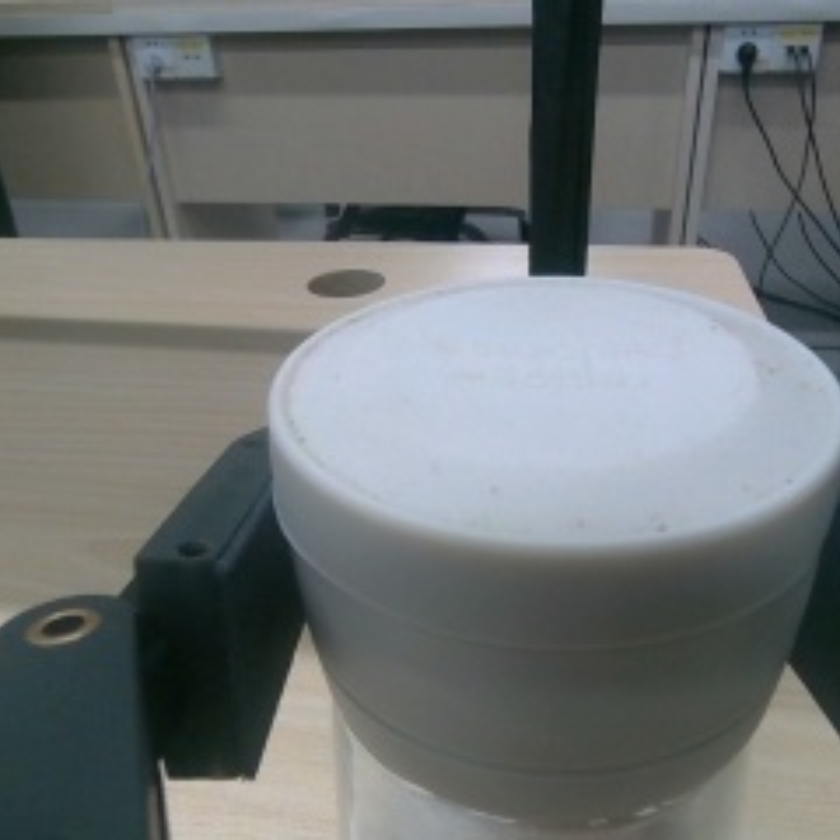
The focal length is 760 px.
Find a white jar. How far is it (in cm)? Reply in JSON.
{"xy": [558, 526], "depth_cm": 5.8}
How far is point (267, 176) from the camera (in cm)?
172.1
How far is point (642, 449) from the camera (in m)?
0.07
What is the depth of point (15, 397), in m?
0.33
